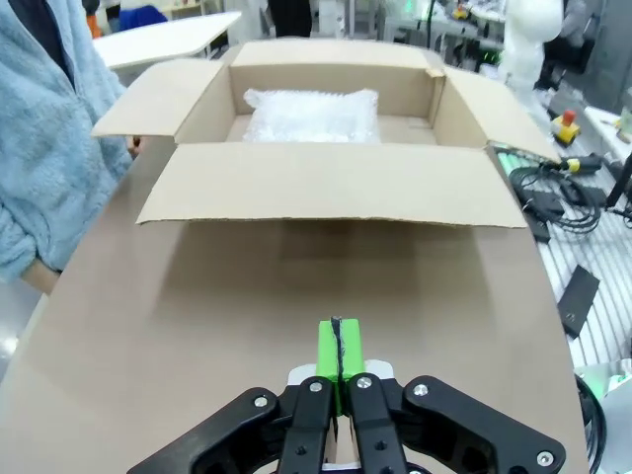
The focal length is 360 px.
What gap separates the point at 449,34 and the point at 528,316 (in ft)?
7.704

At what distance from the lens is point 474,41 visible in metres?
1.984

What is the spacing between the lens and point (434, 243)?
0.405 meters

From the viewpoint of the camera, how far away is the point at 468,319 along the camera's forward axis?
1.099ft

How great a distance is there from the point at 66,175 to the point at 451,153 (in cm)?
56.7

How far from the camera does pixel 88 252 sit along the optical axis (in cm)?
39.5

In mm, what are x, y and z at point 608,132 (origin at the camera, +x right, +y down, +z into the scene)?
(900, -333, 790)

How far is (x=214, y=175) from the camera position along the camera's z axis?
0.323 metres

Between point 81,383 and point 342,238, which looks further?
point 342,238

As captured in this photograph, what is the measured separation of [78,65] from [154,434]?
572 millimetres

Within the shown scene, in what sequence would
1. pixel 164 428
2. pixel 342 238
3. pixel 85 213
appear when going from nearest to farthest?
pixel 164 428, pixel 342 238, pixel 85 213

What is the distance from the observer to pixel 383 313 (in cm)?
34.3

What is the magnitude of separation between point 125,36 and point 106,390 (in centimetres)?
164.3

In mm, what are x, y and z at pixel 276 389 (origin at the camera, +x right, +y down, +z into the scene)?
(-33, 128, 291)

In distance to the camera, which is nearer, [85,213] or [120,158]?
[85,213]

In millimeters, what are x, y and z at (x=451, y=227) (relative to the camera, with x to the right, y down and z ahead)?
(170, -17, 423)

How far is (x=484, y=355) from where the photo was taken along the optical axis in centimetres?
30.8

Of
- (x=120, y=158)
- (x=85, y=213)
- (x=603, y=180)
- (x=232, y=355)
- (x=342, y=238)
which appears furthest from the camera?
(x=603, y=180)

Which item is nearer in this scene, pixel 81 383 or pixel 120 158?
pixel 81 383

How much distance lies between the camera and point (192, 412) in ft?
0.900

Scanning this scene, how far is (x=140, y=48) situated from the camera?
108.6 cm

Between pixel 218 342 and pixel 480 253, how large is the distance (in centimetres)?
30.7

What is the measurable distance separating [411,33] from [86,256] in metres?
2.467
